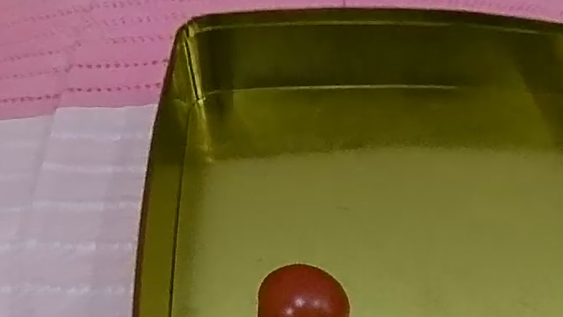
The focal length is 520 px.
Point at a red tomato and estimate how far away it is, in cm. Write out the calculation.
Pixel: (302, 301)
Endpoints: (257, 311), (349, 311)
Size in pixels = 349 - 257 = 92 px
Physical size: about 3.0 cm
Distance = focal length * physical size / size in pixels = 520 * 3.0 / 92 = 17.0 cm
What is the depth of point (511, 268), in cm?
20.3
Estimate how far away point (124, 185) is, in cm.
22.2
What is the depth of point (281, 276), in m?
0.17
